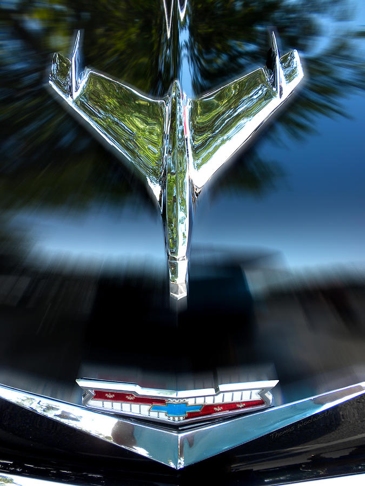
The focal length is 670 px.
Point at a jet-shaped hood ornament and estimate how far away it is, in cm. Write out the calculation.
Pixel: (177, 133)
Opposite edges: (97, 133), (274, 111)
Size in the image = sqrt((274 - 97)^2 + (133 - 111)^2) = 178 px
Real size ≈ 18.3 cm
Distance = focal length * real size / size in the image = 670 * 18.3 / 178 = 68.9 cm
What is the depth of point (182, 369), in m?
0.590
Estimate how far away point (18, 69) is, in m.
0.783
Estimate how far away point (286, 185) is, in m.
0.633
